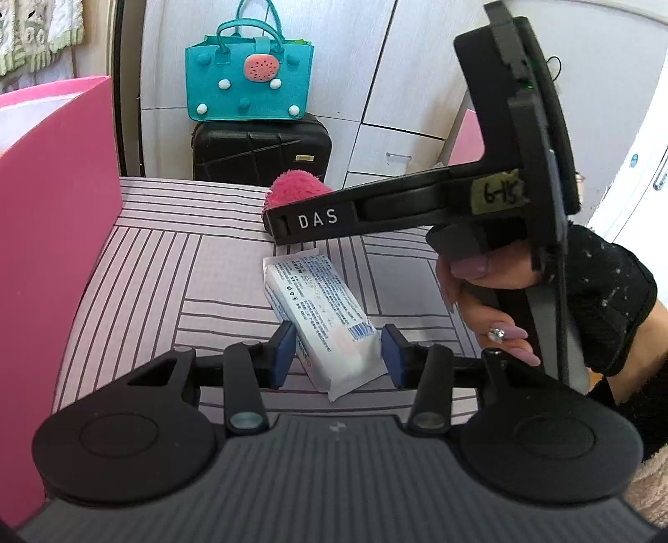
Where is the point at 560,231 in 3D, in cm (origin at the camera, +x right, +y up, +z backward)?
(7.4, 0.9, -8.3)

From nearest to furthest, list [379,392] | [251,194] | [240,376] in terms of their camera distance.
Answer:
[240,376], [379,392], [251,194]

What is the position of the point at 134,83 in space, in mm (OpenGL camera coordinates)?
(-719, 622, -811)

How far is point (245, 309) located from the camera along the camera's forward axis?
0.588 feet

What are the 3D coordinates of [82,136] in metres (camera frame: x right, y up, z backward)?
(-0.147, 0.070, -0.125)

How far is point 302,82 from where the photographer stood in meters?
0.655

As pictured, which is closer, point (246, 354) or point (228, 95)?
point (246, 354)

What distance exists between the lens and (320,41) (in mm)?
724

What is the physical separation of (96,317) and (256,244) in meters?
0.125

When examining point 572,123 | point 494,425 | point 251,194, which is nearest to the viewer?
point 494,425

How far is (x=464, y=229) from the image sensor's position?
0.410 ft

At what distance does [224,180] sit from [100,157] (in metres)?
0.595

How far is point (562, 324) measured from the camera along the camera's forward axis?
0.327ft

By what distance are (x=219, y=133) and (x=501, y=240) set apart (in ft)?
2.282

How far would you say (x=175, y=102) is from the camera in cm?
74.3

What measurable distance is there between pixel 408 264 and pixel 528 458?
0.209 meters

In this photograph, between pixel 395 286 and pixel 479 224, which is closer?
pixel 479 224

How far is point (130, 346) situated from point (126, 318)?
19 mm

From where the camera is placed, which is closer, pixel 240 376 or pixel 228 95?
pixel 240 376

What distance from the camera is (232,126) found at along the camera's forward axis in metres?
0.672

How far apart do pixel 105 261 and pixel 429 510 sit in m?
0.225

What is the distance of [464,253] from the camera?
5.20 inches

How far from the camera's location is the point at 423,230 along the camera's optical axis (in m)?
0.288
